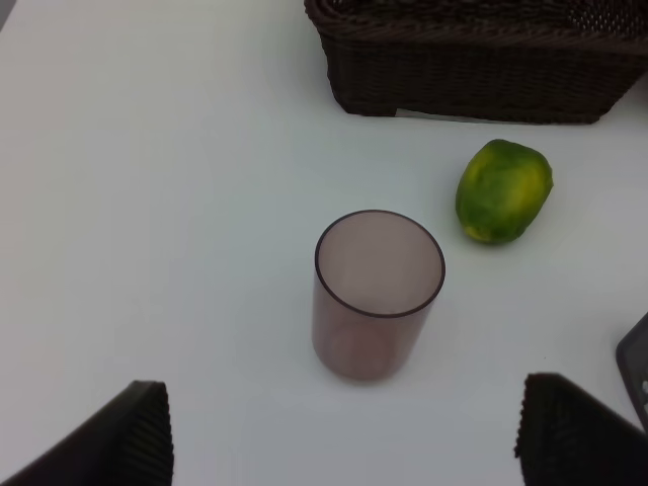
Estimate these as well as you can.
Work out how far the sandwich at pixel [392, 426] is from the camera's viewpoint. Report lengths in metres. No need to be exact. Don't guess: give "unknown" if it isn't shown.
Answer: unknown
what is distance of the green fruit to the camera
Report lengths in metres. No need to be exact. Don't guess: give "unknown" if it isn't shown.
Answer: 0.43 meters
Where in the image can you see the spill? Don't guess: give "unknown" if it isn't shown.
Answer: unknown
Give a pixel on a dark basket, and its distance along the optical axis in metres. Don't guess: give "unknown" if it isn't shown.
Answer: [476, 71], 0.49 meters
